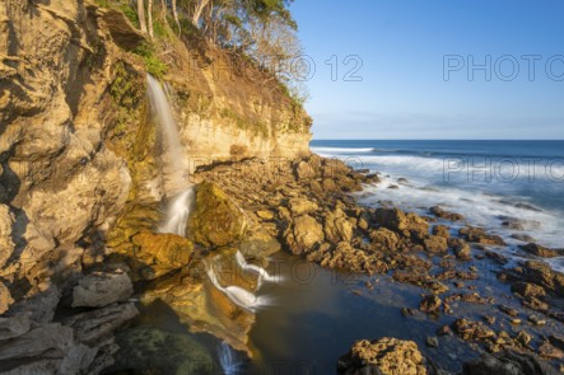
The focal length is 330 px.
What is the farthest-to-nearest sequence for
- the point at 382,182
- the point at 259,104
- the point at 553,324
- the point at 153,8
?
the point at 382,182
the point at 259,104
the point at 153,8
the point at 553,324

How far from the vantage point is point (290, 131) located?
30295 millimetres

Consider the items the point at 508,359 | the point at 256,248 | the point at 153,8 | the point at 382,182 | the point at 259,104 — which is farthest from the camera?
the point at 382,182

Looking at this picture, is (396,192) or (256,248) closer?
(256,248)

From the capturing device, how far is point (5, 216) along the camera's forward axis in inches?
237

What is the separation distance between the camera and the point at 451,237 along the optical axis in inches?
672

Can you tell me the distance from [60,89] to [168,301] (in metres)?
5.34

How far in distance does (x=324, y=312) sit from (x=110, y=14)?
10.6 meters

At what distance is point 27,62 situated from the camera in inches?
256

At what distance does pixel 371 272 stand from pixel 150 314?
8.19 m

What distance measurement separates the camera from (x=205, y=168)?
20.8 meters

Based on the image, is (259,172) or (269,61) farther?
(269,61)

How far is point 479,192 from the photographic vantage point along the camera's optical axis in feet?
94.5

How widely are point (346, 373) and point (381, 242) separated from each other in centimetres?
936

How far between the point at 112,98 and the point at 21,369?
830 centimetres

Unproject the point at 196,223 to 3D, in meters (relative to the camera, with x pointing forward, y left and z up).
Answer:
(12.43, 3.07, -1.35)

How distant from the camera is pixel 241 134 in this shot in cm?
2353

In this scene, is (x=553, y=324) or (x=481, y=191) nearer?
(x=553, y=324)

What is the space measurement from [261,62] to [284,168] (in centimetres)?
929

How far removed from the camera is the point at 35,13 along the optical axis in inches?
274

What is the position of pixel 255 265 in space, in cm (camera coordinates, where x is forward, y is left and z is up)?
(1253, 96, -298)

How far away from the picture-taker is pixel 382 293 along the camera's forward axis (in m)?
11.3

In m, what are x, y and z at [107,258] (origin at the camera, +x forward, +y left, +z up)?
(9.46, 4.73, -1.99)
